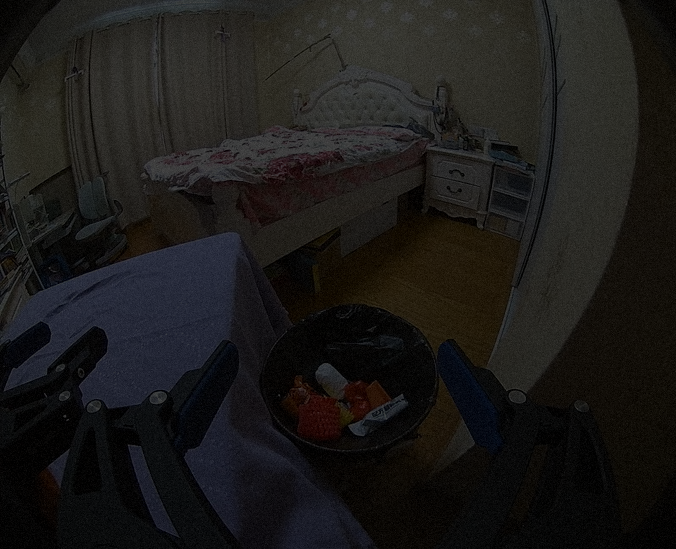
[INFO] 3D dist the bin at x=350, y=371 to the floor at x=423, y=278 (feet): 3.2
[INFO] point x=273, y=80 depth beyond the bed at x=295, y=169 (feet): 6.1
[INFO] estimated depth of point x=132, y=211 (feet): 7.2
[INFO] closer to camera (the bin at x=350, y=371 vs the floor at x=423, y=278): bin
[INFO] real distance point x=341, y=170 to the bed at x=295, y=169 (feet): 1.0
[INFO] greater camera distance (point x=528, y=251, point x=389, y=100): point x=389, y=100
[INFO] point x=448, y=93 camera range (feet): 5.7
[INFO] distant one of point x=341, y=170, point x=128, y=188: point x=128, y=188
